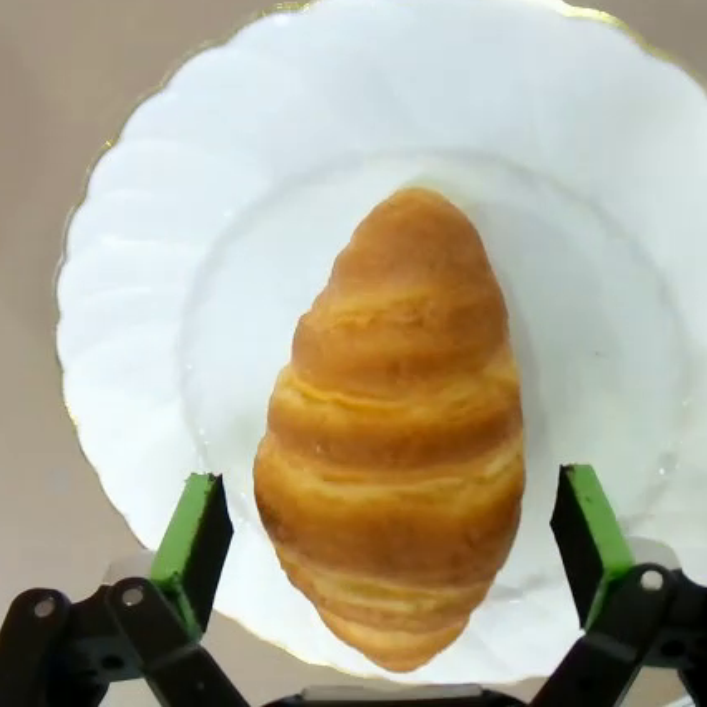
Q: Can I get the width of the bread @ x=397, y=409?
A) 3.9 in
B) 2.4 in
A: B)
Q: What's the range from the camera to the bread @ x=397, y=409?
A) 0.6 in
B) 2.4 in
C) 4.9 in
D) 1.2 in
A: C)
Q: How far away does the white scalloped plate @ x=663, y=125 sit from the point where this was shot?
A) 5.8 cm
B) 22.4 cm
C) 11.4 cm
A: C)
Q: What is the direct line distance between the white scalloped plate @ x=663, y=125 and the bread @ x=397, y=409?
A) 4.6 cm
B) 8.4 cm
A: B)
